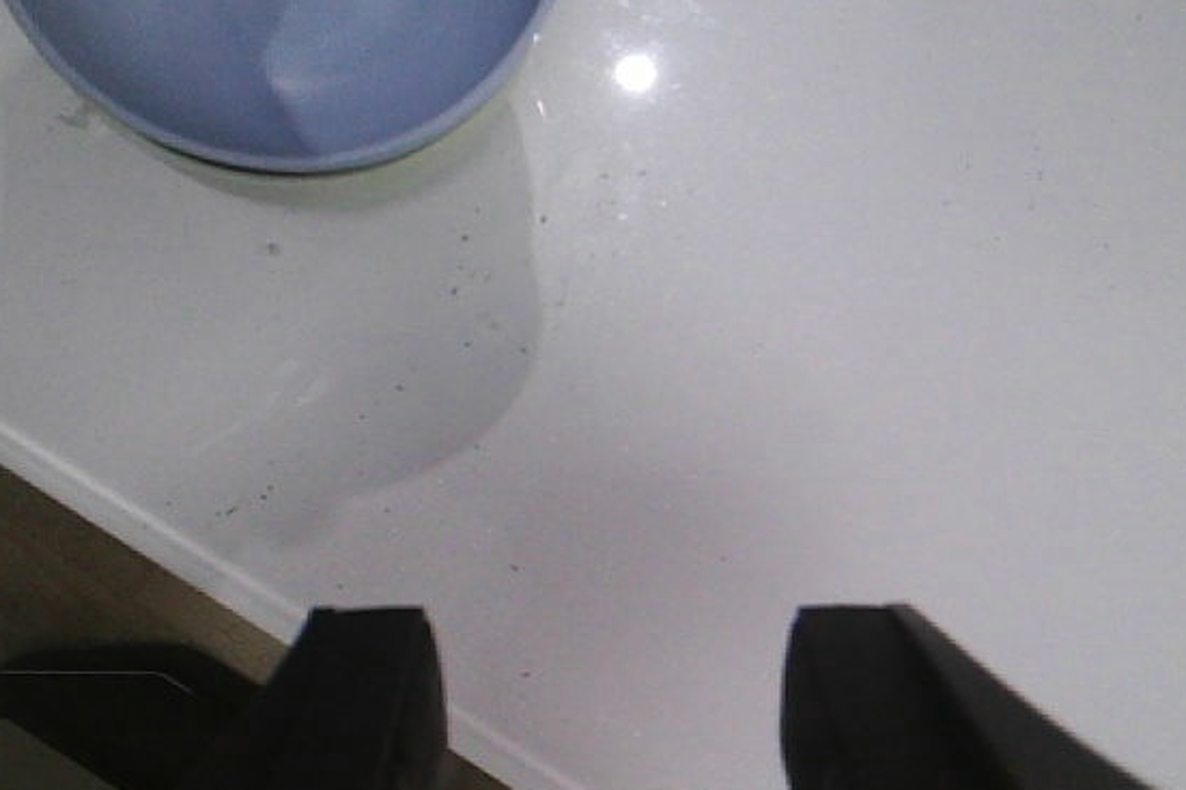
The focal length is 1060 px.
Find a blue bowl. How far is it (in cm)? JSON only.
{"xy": [265, 39], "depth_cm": 32.3}
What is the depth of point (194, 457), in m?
0.301
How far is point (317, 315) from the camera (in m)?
0.313
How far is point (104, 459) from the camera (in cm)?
29.9
